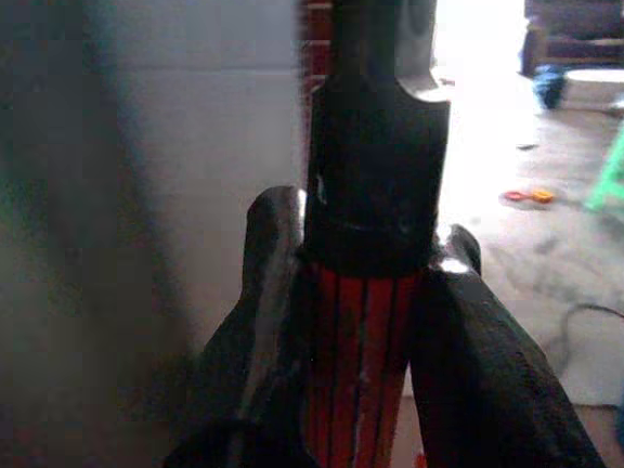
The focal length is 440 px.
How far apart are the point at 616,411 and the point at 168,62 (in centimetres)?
112.3

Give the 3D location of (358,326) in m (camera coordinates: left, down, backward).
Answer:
(-0.008, 0.016, -0.076)

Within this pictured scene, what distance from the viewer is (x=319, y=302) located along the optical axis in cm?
7.7

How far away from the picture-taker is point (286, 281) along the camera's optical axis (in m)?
0.071

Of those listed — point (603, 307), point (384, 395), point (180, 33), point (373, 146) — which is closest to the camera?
point (373, 146)

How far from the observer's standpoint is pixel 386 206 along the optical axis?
0.066m

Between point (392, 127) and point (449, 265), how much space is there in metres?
0.031

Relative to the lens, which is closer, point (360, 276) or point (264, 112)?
point (360, 276)

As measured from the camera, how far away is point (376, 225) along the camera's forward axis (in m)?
0.068

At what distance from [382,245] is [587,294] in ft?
4.721

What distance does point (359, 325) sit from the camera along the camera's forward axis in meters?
0.076

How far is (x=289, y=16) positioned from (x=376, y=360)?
62.3 centimetres

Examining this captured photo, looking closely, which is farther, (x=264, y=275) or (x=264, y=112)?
(x=264, y=112)

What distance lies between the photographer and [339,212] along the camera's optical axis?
68mm

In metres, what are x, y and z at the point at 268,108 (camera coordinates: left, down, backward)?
(0.068, -0.194, -0.687)

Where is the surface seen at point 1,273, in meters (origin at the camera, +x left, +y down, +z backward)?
(0.308, 0.039, -0.450)

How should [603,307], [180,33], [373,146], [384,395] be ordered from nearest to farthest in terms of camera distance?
[373,146]
[384,395]
[180,33]
[603,307]

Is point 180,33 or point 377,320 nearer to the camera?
point 377,320

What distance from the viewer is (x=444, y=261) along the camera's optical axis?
0.266 ft

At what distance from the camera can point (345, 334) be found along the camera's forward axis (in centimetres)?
7.8

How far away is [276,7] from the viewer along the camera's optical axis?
0.607 m

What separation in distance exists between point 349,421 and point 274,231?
41 millimetres
